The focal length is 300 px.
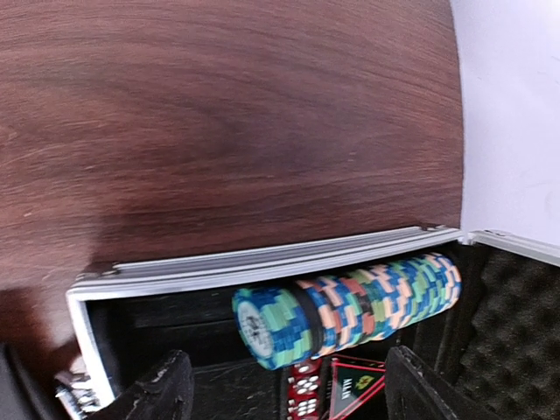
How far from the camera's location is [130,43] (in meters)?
0.108

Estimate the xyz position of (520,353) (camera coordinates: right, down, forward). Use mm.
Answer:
(142, 88, 125)

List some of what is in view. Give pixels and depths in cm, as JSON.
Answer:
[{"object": "case", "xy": [262, 262], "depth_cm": 12.2}]

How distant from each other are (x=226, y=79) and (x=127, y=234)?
8.4cm

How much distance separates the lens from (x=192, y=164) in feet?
0.420

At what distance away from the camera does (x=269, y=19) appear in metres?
0.131

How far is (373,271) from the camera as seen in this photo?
5.50 inches

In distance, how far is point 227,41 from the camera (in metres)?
0.125

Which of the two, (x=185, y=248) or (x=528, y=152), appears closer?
(x=185, y=248)

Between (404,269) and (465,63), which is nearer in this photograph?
(404,269)

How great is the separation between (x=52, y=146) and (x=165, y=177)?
5.6cm

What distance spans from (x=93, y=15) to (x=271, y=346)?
167 mm

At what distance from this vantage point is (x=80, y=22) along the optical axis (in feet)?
0.317

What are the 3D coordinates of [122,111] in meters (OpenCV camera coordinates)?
(-0.071, -0.042, 0.112)

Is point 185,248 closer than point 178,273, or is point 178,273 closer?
point 178,273

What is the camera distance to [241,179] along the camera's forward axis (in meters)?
0.138

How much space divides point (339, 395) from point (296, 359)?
0.284 feet

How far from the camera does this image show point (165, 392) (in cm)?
6.7
